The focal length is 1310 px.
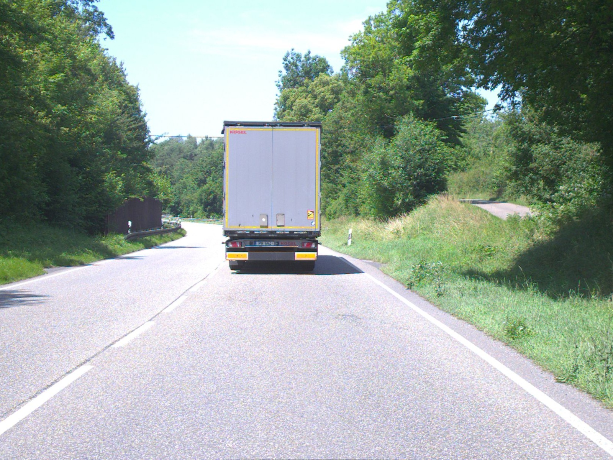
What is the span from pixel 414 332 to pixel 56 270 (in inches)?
744

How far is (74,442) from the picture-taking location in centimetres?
878

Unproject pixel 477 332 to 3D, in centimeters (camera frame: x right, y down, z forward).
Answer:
(227, 136, 1744)

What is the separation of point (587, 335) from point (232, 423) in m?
5.81

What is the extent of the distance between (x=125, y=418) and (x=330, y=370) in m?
3.61

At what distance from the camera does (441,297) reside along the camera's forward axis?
24.1m

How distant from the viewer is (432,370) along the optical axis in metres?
13.2

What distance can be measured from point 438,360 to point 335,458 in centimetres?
590

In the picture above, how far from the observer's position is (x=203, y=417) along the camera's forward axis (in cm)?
1003

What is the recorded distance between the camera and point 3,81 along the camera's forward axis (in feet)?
145

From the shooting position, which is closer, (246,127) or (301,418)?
(301,418)

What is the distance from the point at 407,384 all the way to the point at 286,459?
12.9ft

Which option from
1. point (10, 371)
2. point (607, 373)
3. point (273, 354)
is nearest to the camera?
point (607, 373)

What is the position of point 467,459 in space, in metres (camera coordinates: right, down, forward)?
(1.02, 1.44, 8.32)

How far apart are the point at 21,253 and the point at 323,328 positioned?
72.1ft

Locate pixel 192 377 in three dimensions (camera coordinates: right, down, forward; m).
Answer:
(-1.09, 1.40, 12.54)

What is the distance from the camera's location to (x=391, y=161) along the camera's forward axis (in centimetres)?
7985

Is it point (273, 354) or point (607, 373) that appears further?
point (273, 354)

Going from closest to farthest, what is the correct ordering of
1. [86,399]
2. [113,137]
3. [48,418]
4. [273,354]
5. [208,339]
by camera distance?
[48,418] → [86,399] → [273,354] → [208,339] → [113,137]

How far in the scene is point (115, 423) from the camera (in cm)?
971

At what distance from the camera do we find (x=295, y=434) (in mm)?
9262

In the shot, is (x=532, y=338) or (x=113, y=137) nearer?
(x=532, y=338)

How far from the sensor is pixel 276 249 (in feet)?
114
